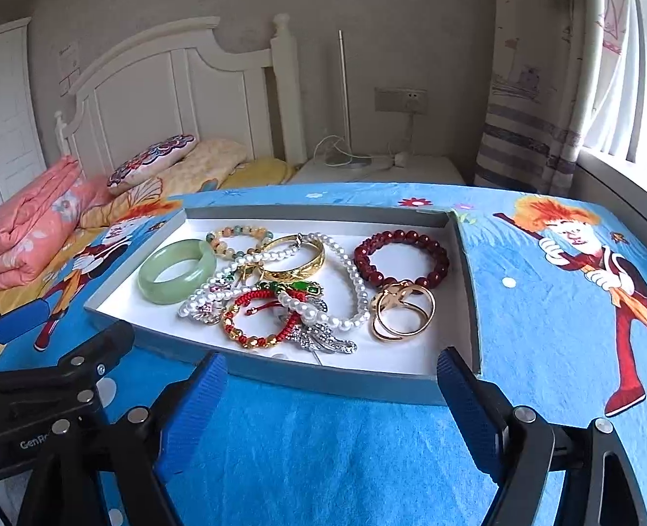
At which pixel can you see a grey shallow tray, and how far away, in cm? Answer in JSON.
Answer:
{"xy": [331, 382], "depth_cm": 14.7}

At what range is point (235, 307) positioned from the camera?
21.1 cm

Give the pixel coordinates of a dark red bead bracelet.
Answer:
(403, 256)

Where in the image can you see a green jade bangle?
(177, 271)

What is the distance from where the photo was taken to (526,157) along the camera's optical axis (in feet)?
1.98

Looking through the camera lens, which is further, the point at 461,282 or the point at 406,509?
the point at 461,282

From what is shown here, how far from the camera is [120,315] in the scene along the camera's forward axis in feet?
0.74

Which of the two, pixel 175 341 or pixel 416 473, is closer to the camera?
pixel 416 473

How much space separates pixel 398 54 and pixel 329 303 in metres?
0.98

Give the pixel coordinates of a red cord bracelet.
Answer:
(261, 318)

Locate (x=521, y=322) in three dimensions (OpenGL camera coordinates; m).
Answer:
(0.143, -0.042, -0.181)

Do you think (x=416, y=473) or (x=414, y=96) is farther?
(x=414, y=96)

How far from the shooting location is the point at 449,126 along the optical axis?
0.92 m

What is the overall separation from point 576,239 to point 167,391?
39.0 centimetres

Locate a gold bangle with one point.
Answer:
(299, 256)

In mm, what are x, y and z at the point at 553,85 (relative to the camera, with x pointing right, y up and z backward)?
(541, 435, -467)

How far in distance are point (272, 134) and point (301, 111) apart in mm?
145

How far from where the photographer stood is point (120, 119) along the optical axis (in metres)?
1.09

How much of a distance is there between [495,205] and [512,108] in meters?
0.48

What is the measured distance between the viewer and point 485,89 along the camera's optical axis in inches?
31.84

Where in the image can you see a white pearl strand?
(361, 295)

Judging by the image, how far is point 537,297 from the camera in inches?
7.74

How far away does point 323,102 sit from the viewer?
0.97m
